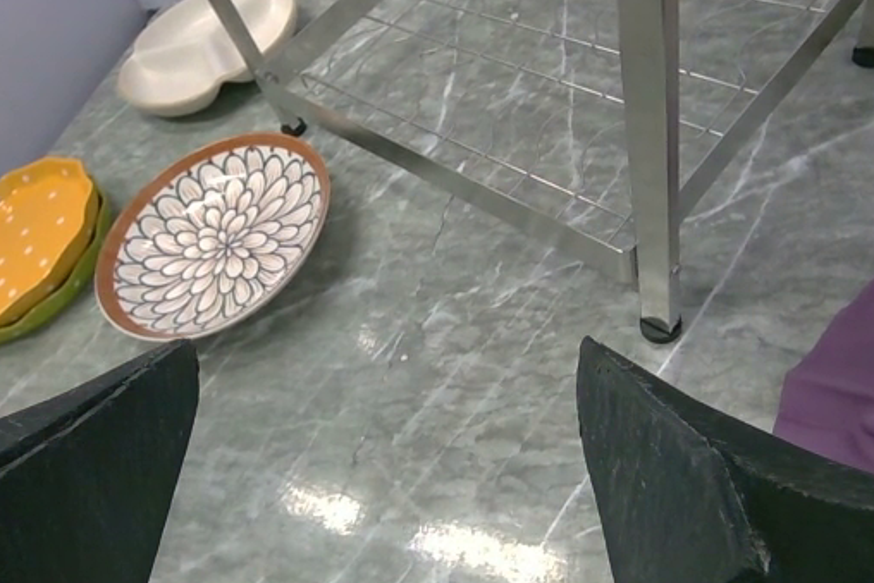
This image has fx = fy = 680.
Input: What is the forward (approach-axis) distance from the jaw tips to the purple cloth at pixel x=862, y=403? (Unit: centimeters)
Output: The forward offset of the purple cloth at pixel x=862, y=403 from the gripper's fingertips along the gripper's pointing direction is 8.0 cm.
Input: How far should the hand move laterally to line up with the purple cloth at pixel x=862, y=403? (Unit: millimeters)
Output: The left/right displacement of the purple cloth at pixel x=862, y=403 relative to the tool tip is 225 mm to the right.
